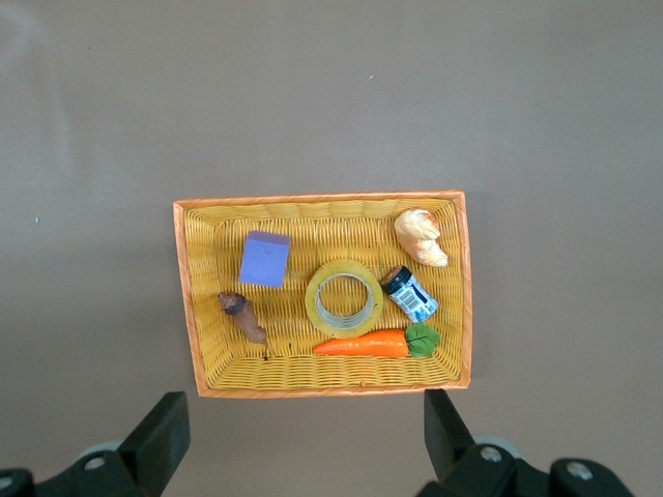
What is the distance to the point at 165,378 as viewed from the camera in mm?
638

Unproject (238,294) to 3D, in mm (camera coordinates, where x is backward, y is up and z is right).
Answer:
(-565, -63, -134)

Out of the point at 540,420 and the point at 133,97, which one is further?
the point at 540,420

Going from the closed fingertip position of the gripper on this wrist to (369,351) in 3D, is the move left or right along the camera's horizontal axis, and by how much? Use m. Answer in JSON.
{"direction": "right", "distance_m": 0.064}

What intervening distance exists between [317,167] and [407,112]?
0.154 metres

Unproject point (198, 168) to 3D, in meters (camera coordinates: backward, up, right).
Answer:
(-0.598, 0.123, -0.202)

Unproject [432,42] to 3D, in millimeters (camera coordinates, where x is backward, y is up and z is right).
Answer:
(-575, 299, 143)

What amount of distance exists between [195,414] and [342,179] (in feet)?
1.454

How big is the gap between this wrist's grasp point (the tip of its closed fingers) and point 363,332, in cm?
42.1

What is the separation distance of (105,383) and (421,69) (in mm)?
690

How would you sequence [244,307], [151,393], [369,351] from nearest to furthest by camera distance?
1. [244,307]
2. [369,351]
3. [151,393]

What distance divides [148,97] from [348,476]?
0.672 metres

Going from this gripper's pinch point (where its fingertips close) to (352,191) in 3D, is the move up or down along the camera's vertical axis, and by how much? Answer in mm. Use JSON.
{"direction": "up", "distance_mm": 148}

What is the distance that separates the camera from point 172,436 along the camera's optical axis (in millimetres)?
134

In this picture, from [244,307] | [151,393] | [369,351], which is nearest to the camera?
[244,307]

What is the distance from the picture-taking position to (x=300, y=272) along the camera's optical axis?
0.614m

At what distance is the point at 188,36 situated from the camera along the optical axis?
576 mm

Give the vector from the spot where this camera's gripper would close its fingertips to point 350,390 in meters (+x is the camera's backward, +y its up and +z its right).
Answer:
(-0.410, -0.142, 0.035)

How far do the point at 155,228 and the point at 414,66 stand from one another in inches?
17.89

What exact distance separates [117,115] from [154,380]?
41.3 cm

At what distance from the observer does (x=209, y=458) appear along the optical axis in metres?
0.654

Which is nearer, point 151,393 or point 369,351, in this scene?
point 369,351

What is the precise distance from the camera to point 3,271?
619 mm

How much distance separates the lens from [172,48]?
0.578m

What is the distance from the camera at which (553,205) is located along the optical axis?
60.1 cm

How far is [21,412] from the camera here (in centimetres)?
64.6

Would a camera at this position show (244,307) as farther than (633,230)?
No
